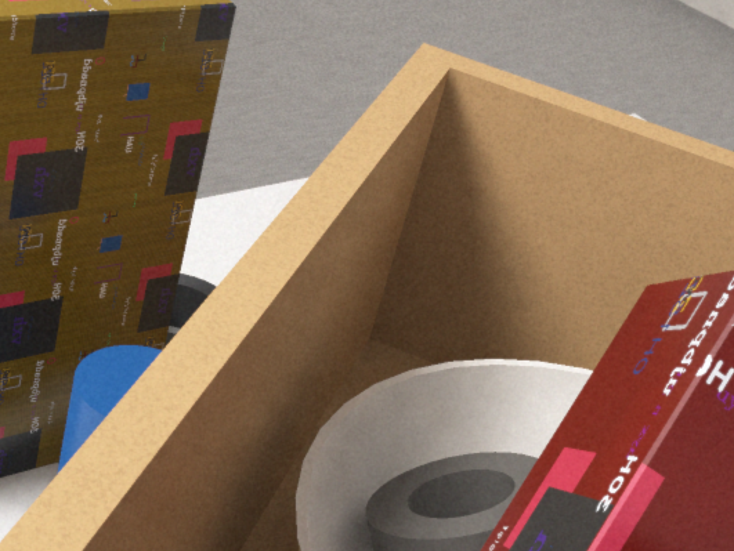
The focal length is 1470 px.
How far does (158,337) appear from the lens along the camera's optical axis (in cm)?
46.6

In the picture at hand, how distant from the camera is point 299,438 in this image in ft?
1.596

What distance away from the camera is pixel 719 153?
0.504 metres

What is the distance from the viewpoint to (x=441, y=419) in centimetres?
47.2

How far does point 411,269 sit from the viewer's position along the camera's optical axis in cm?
55.1

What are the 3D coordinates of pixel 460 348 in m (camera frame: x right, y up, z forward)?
(0.036, -0.028, 0.560)

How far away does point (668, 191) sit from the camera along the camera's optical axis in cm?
50.7

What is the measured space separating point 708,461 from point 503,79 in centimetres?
26.6

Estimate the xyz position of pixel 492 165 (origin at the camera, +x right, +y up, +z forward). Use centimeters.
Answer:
(4.5, 3.9, 52.2)

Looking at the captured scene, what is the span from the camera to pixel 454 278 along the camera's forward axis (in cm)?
54.7

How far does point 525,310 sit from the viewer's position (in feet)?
1.786

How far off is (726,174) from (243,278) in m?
0.207

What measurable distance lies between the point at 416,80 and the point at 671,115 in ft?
7.455

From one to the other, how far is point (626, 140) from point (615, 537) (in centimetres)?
26.1

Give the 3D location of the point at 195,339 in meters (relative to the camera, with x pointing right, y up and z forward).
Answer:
(-0.039, -0.015, 0.337)

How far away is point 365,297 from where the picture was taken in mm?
517
